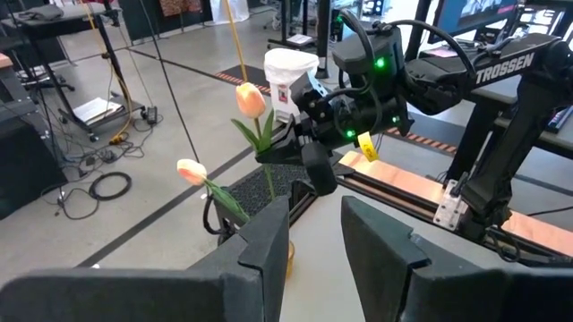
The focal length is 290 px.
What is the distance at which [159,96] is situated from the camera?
10.670 feet

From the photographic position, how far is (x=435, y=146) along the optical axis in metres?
2.377

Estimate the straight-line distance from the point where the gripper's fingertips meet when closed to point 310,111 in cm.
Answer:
26.3

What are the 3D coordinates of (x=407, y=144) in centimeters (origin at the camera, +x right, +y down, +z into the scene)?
(98.6, -16.0, 240.2)

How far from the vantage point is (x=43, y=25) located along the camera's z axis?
1.912m

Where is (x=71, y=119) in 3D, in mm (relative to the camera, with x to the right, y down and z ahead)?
(-1945, -397, 2566)

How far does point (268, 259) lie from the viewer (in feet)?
0.213

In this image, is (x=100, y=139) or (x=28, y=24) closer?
(x=28, y=24)

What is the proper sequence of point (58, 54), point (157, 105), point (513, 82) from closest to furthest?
1. point (513, 82)
2. point (157, 105)
3. point (58, 54)

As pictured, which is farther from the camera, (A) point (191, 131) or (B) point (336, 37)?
(B) point (336, 37)

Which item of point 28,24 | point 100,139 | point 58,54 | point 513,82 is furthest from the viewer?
point 58,54

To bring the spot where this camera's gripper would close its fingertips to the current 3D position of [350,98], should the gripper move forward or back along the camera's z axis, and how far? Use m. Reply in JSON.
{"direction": "forward", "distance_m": 0.269}

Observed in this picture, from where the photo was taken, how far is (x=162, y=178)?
215.1 cm

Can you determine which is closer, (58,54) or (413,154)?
(413,154)

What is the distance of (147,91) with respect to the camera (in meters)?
3.333

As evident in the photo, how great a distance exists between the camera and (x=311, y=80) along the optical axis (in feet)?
1.190

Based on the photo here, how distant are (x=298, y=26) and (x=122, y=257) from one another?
394.6 centimetres

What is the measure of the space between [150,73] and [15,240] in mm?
2618

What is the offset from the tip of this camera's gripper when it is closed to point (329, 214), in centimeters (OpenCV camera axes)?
(9.0, 10.7, 61.7)

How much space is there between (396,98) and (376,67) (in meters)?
0.062

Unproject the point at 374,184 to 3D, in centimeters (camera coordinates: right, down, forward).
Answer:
(23.4, 5.7, 79.2)

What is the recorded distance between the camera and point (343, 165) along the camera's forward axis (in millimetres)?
859

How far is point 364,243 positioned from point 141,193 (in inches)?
87.39

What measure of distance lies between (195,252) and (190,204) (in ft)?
1.309

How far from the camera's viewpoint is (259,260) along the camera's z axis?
0.202 feet

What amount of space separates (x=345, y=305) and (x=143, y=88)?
11.833 feet

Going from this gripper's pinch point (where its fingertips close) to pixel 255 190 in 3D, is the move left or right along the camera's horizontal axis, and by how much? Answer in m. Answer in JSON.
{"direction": "left", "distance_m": 0.148}
